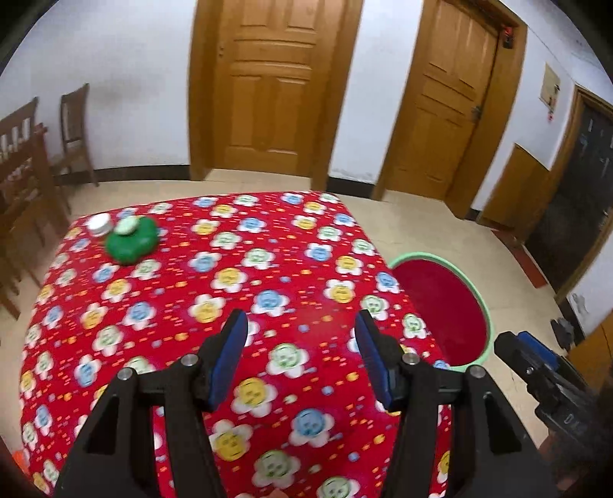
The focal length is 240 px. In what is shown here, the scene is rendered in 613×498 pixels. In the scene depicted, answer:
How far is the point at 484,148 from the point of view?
136.8 cm

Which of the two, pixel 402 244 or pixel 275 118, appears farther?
pixel 275 118

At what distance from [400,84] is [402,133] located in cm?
34.1

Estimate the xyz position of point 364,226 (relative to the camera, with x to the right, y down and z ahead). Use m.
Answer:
(0.374, -0.163, 1.408)

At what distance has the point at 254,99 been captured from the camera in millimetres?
1339

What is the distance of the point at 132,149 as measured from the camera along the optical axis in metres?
1.29

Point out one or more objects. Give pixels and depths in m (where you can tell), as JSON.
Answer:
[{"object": "green plastic container", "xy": [132, 243], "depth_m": 0.267}, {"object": "small white jar", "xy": [99, 224]}]

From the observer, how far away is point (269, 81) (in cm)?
125.3

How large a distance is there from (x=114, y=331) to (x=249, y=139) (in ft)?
5.38

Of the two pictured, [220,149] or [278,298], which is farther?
[220,149]

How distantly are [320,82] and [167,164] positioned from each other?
3.983 feet

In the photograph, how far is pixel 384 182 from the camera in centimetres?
158.0

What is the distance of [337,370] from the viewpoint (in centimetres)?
21.3

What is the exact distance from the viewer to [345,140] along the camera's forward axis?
136.9 cm

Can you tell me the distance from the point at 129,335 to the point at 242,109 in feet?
5.35

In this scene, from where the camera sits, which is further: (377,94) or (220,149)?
(220,149)

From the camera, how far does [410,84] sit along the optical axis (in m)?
1.07

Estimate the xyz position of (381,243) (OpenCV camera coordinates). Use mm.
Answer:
(450, -59, 1314)
